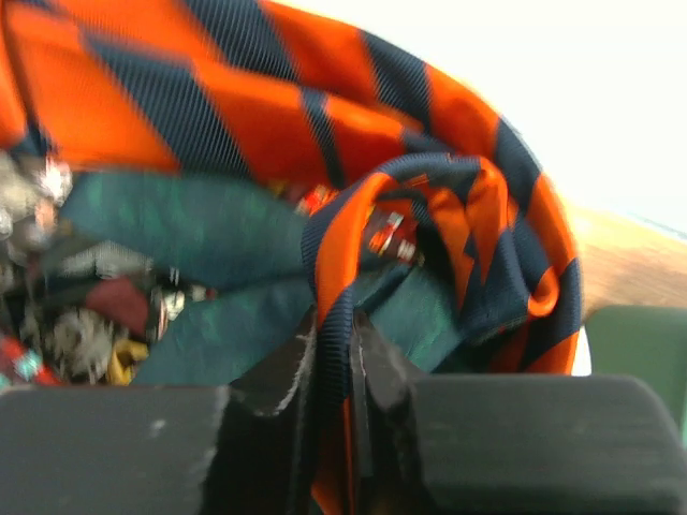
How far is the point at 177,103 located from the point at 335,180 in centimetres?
5.9

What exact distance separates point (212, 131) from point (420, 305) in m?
0.094

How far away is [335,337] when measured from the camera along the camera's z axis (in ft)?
0.367

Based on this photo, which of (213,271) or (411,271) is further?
(411,271)

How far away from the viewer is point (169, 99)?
0.113m

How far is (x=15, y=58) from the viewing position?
0.095 m

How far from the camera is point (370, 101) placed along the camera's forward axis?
5.60 inches

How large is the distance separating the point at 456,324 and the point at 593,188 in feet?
0.638

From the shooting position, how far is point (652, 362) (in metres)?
0.219

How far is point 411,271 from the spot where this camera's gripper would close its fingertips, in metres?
0.036

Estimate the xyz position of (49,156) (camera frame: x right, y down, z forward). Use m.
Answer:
(-0.080, -0.028, 0.114)

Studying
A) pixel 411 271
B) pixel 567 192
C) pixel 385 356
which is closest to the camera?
pixel 385 356

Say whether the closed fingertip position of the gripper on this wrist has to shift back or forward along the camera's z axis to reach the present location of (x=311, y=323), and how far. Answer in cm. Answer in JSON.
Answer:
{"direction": "back", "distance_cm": 3.0}

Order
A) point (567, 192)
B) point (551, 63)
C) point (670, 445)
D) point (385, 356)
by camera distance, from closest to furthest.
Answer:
point (670, 445)
point (385, 356)
point (551, 63)
point (567, 192)

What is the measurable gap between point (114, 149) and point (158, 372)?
0.070 m

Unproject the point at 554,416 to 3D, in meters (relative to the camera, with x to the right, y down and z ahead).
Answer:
(0.017, 0.012, 0.033)

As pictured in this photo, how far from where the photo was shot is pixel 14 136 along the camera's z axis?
104 mm

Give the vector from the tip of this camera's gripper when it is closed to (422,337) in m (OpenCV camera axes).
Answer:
(0.032, 0.010, 0.005)

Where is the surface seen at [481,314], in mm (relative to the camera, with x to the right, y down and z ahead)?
(48, 19, 148)

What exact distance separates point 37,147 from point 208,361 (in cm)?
7.8

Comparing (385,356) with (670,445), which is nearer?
(670,445)

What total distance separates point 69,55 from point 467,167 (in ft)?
0.377

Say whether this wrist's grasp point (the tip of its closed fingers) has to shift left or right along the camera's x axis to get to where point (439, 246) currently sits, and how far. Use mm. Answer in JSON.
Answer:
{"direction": "right", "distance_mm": 41}

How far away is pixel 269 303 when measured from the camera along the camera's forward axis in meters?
0.146

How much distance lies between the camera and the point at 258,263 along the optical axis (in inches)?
5.66

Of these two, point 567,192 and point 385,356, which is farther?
point 567,192

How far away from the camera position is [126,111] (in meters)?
0.112
